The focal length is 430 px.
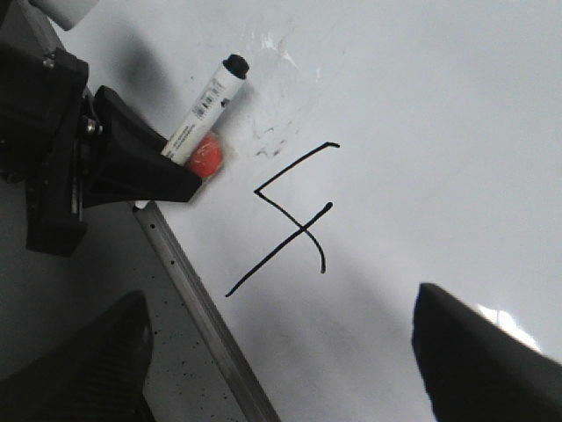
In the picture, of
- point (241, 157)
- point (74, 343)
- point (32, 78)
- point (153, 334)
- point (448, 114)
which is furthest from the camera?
point (153, 334)

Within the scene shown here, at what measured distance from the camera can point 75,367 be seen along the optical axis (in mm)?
76

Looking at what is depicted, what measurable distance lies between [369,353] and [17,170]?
20.8 centimetres

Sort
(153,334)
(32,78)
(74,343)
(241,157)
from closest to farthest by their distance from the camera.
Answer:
(74,343) < (32,78) < (241,157) < (153,334)

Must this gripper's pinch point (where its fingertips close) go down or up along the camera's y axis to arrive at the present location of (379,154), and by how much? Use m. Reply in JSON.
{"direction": "up", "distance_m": 0.058}

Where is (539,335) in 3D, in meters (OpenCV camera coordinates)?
(0.120, 0.063, 0.204)

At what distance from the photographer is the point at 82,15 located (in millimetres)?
203

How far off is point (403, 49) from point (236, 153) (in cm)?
12.0

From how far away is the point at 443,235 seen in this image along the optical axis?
0.224 meters

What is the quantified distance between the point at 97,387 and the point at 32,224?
0.136 meters

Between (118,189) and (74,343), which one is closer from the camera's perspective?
(74,343)

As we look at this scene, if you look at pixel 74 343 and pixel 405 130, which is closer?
pixel 74 343

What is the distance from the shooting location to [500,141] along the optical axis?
214mm

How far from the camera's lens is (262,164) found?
276 millimetres

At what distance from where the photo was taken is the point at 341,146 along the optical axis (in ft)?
0.825

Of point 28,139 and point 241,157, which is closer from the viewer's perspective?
point 28,139

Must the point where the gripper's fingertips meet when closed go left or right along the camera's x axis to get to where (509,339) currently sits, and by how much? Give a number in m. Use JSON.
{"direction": "right", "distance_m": 0.042}

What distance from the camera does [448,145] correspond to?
22.4 centimetres

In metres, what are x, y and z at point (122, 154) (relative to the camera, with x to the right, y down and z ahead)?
(-0.087, -0.025, 0.231)

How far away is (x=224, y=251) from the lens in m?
0.289

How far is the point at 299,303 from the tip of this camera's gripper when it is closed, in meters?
0.148

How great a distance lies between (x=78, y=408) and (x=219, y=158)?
0.221 meters

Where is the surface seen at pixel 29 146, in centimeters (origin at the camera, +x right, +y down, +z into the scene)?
(-12.1, -2.6, 20.5)

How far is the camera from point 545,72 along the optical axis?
206 mm

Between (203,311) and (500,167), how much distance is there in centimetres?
20.3

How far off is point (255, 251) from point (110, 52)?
20.8 centimetres

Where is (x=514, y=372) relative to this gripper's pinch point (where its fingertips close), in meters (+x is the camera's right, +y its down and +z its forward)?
(0.038, -0.003, -0.045)
